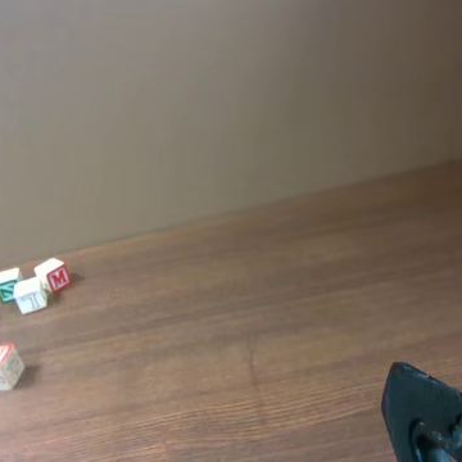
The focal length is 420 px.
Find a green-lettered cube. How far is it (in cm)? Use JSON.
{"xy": [9, 276], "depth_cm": 53.6}
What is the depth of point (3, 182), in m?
0.588
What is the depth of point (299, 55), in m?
0.553
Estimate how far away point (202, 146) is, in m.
0.594
